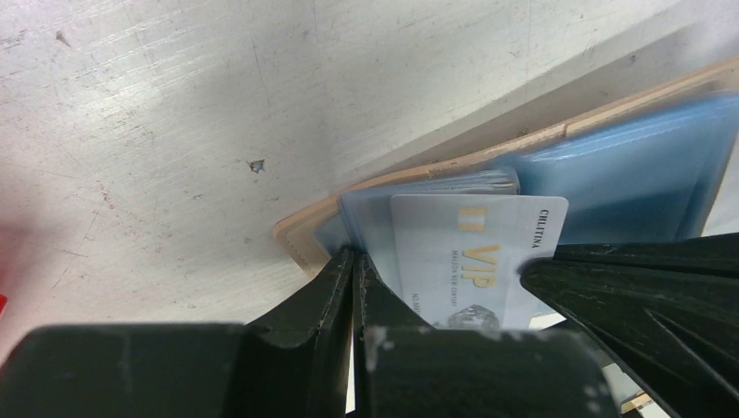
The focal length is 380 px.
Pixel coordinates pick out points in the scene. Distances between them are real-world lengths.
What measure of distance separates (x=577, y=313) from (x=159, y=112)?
14.4 cm

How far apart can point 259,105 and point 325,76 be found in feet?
0.06

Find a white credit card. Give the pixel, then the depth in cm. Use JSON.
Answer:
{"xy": [471, 253], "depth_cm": 13.8}

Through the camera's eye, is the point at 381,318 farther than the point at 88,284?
No

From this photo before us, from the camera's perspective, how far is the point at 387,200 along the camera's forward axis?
13.2cm

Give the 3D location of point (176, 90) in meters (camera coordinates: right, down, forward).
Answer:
(-0.048, -0.029, 0.093)

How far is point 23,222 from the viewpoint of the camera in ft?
0.34

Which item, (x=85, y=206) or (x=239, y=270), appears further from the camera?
(x=239, y=270)

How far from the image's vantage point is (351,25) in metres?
0.10

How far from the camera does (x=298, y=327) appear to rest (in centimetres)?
7.5

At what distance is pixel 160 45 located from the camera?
0.09 m

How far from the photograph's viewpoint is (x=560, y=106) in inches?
5.35

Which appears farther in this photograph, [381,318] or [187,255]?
[187,255]

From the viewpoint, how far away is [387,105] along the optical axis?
11.4 centimetres

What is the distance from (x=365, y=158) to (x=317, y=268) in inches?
2.04

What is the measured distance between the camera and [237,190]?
0.387 feet

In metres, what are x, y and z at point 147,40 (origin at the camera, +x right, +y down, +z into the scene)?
(-0.050, -0.038, 0.084)

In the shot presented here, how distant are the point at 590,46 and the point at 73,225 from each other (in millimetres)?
168
